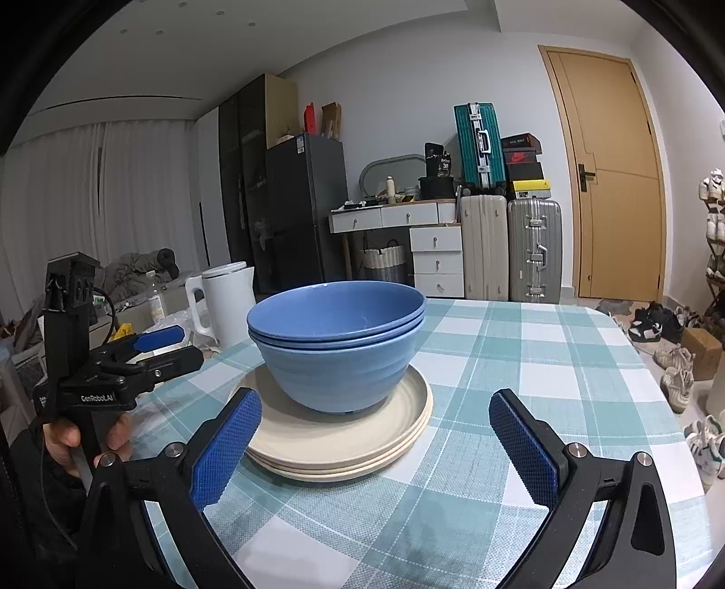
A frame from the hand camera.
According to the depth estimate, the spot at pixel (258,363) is 0.41 m from the camera.
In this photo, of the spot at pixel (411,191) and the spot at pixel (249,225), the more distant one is the spot at pixel (249,225).
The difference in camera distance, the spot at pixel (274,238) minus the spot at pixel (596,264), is 0.62 m.
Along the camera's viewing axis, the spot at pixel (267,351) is 0.20 m out.
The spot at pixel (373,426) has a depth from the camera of 0.24 m.
